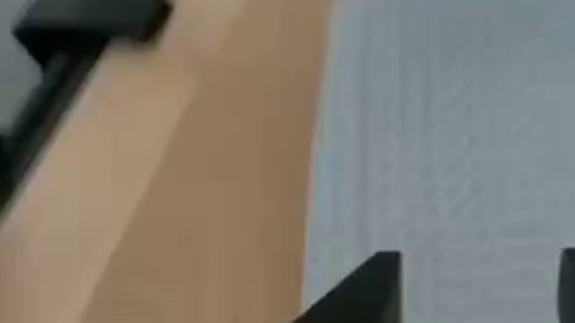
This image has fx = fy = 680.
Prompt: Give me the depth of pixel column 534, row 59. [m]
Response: Its depth is about 0.22 m.

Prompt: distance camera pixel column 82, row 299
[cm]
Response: 21 cm.

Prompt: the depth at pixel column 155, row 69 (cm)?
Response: I'd estimate 26 cm.

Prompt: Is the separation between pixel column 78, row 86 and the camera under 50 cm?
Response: yes

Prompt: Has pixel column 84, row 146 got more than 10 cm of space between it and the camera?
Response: yes

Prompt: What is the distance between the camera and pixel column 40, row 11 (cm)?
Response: 28 cm.

